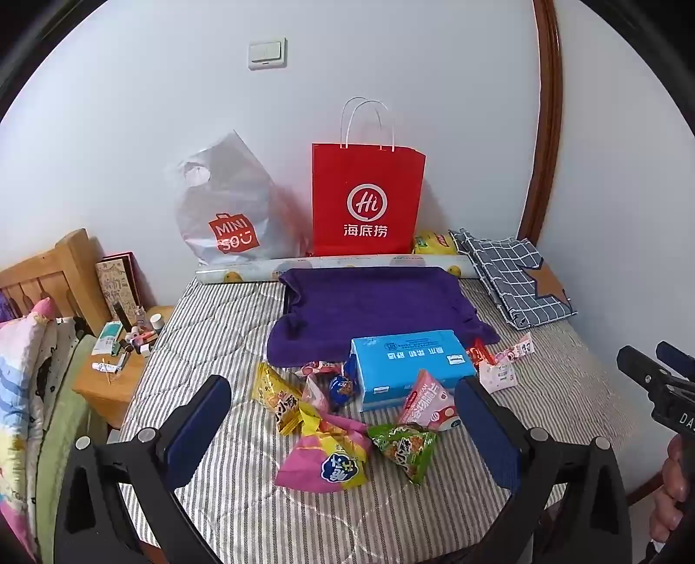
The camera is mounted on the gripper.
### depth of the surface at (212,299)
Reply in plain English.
The z-distance from the camera to the surface at (212,299) is 50.2 cm.

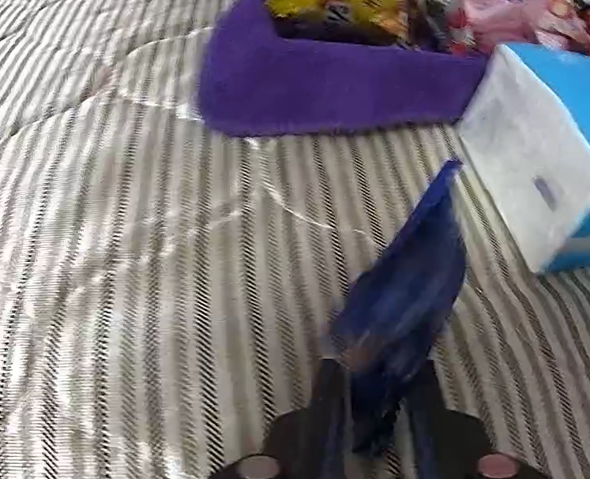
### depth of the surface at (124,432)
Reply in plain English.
The z-distance from the camera to the surface at (124,432) is 12.3 cm.

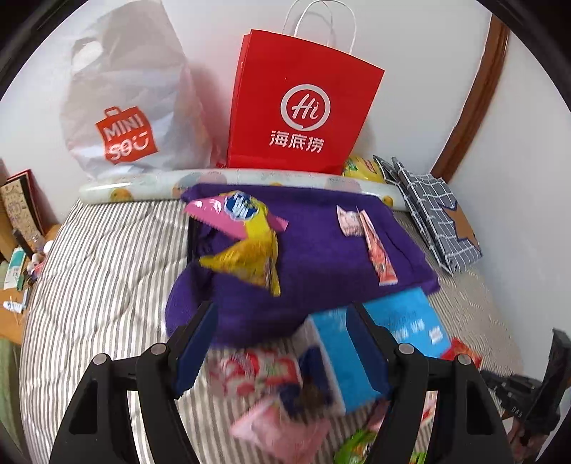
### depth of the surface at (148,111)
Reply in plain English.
The z-distance from the camera to the surface at (148,111) is 21.2 cm.

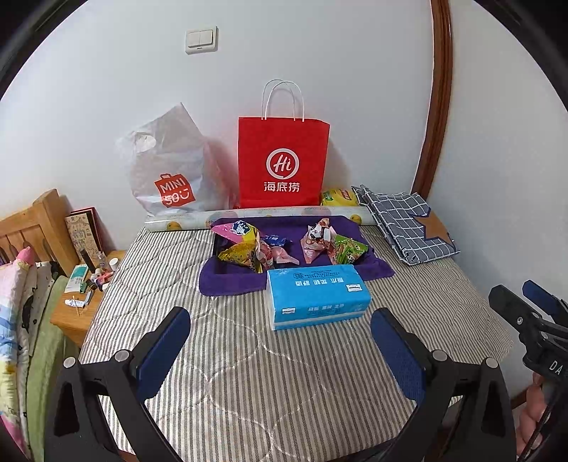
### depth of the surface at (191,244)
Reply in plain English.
The z-distance from the camera to the surface at (191,244) is 49.6 cm.

